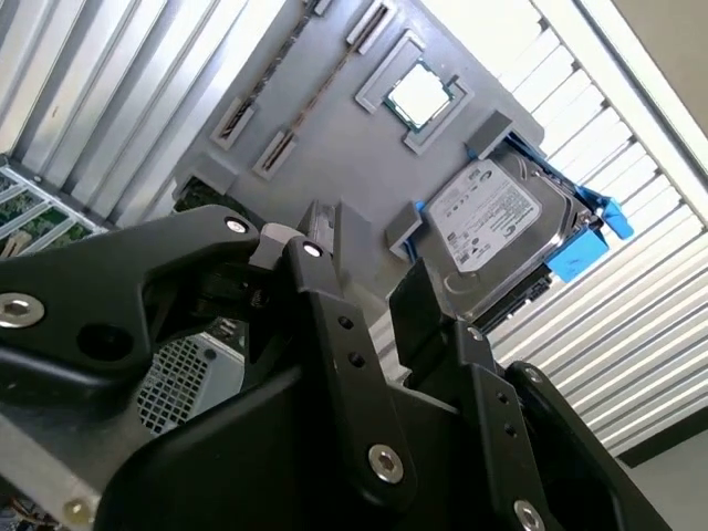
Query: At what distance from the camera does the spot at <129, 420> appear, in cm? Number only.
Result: 6.4
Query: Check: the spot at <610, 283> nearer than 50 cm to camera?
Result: yep
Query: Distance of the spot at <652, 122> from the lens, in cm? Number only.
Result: 33.8
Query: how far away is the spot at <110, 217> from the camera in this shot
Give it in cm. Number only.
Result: 36.7
